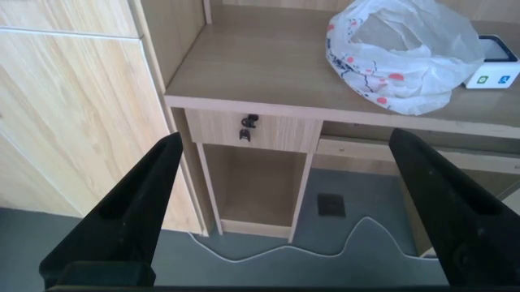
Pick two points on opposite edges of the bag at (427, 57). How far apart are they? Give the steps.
True size ≈ 27.5 cm
Edges: (327, 57), (484, 57)
Size in pixels = 484 - 327 = 157 px
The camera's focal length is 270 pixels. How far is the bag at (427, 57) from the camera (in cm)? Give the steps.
Distance from the camera = focal length × true size / size in pixels = 270 × 27.5 / 157 = 47.3 cm
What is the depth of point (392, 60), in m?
0.46
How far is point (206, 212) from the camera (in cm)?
88.3
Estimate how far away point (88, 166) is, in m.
0.70
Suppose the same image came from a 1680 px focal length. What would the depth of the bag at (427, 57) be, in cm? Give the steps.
Distance from the camera = focal length × true size / size in pixels = 1680 × 27.5 / 157 = 294.3 cm
